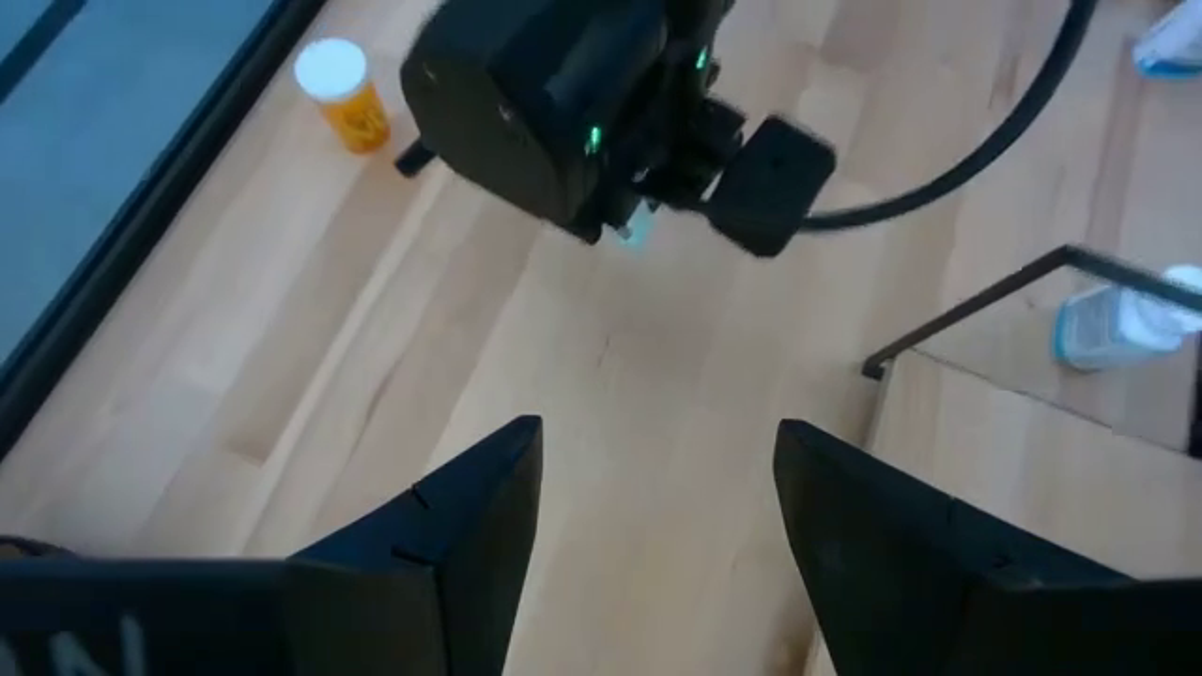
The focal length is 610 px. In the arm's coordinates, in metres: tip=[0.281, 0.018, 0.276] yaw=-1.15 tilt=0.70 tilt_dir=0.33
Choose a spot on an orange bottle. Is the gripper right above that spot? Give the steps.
Orange bottle: pixel (344, 92)
Spot straight below the gripper: (590, 532)
Error right in the image ≈ -0.164 m
Error up in the image ≈ 0.265 m
Image right, in the arm's axes = (cos(yaw), sin(yaw)) = (cos(-1.15), sin(-1.15)) = (0.408, -0.913)
Image up, in the arm's axes = (-sin(yaw), cos(yaw)) = (0.913, 0.408)
Move = error right × image right + error up × image up = -0.164 × (0.408, -0.913) + 0.265 × (0.913, 0.408) = (0.175, 0.258) m
Goal = tip + move = (0.281, 0.018) + (0.175, 0.258) = (0.456, 0.276) m
Length of the move = √(0.175² + 0.258²) = 0.312 m
Lined up (within 0.02 m)? 0.312 ≥ 0.02, so no
